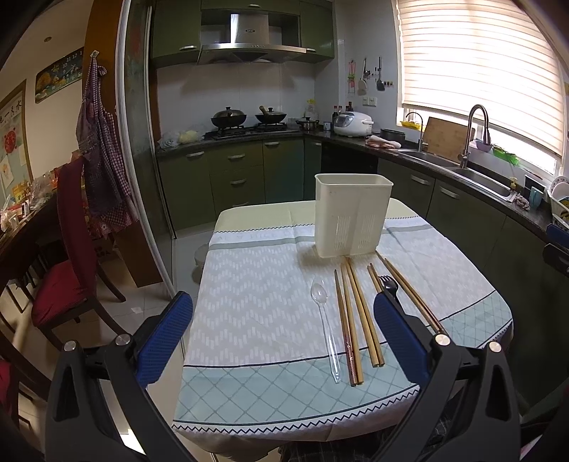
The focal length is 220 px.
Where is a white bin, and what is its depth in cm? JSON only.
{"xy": [352, 203], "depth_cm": 37.7}
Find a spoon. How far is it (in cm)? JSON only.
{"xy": [319, 294], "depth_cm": 35.8}
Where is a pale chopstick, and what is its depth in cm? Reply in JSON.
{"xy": [338, 291], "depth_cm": 36.0}
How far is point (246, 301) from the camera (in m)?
0.350
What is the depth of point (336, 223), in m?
0.399
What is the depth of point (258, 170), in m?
1.838
